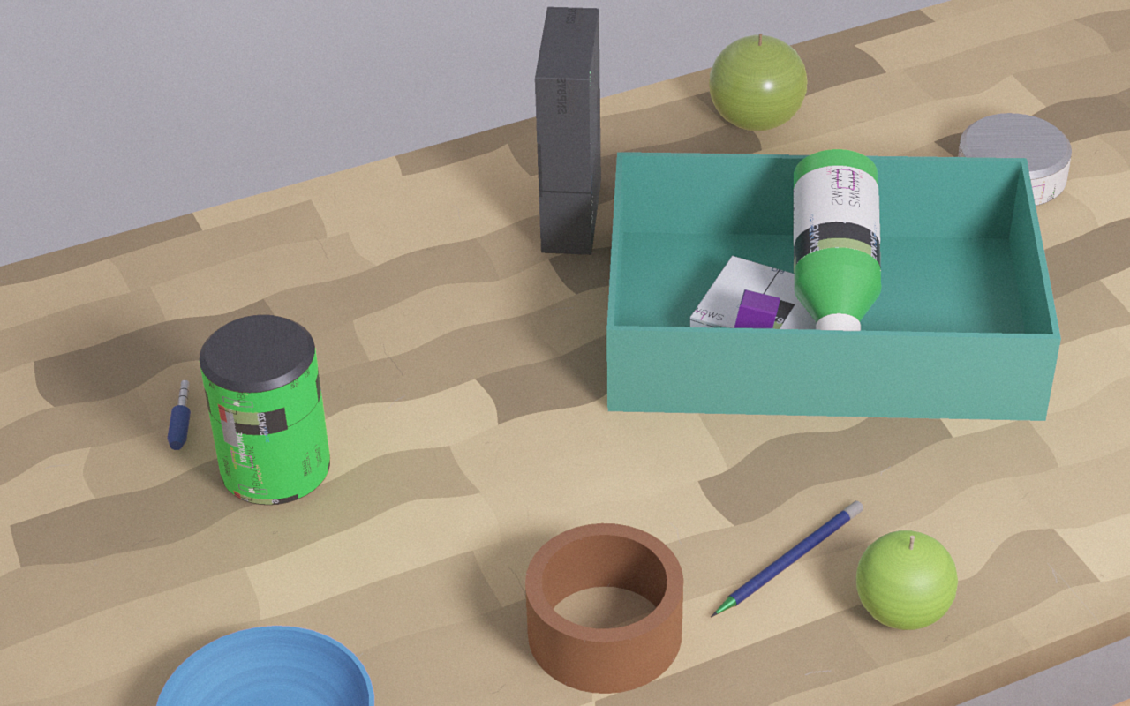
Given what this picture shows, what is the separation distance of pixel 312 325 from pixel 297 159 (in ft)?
4.102

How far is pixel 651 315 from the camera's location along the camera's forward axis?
1493mm

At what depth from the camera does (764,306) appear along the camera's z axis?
1408 mm

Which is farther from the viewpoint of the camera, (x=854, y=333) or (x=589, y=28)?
(x=589, y=28)

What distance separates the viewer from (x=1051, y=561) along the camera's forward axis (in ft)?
4.299

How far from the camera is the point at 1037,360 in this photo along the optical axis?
1370 mm

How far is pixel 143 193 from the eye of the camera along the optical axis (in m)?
2.664

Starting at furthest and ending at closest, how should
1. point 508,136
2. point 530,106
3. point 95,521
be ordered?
point 530,106 → point 508,136 → point 95,521

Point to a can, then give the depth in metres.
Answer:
(266, 409), 1.299 metres

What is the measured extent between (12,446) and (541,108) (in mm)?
437

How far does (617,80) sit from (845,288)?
1.479 meters

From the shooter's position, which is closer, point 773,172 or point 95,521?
point 95,521

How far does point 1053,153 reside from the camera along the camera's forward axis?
1576mm

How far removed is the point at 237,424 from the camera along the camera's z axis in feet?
4.296

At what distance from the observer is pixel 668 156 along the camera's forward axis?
151.6 centimetres

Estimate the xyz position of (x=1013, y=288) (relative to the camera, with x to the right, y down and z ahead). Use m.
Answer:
(0.329, -0.048, 1.507)

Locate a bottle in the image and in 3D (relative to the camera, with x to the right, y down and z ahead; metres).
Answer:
[836,237], at (0.186, -0.079, 1.410)

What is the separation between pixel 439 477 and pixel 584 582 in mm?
140

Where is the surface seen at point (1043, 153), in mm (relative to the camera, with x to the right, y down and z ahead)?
(366, -153, 1575)
